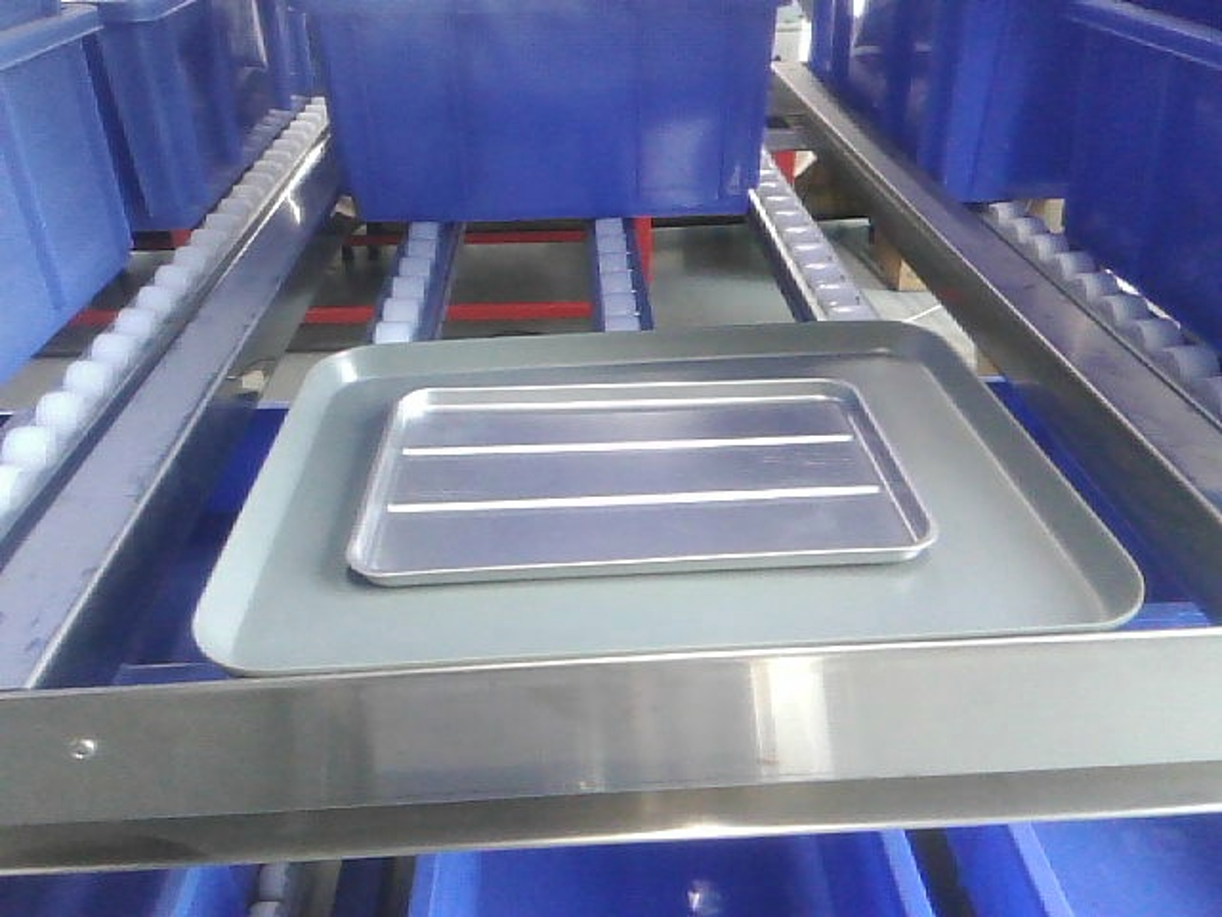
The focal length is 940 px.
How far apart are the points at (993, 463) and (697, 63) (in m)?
0.411
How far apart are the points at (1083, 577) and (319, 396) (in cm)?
37.0
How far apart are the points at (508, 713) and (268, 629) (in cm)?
10.2
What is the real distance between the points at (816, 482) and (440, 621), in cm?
17.6
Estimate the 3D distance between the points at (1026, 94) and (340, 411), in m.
0.581
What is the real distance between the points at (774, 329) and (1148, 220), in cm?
26.9
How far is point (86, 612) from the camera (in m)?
0.344
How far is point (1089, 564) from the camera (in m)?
0.369
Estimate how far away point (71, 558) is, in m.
0.368
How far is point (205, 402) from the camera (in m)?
0.473
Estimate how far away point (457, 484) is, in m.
0.425
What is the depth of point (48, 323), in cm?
57.6
